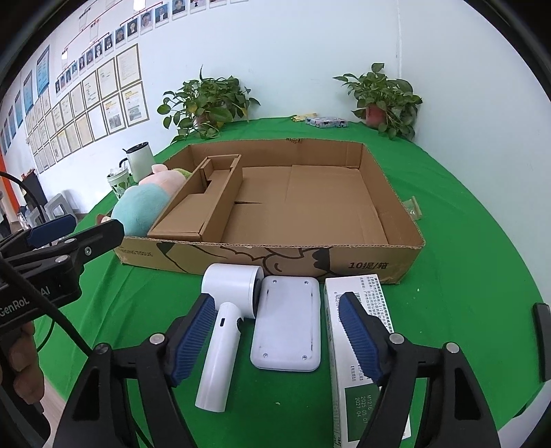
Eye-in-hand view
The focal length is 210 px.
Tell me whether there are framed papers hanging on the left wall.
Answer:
Yes, several framed papers hang on the left wall.
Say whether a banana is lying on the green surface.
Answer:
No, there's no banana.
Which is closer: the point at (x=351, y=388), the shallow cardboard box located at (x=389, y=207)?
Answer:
The point at (x=351, y=388)
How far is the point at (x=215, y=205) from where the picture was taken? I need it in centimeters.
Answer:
Roughly 33.2 cm
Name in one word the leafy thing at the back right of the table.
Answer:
Plant
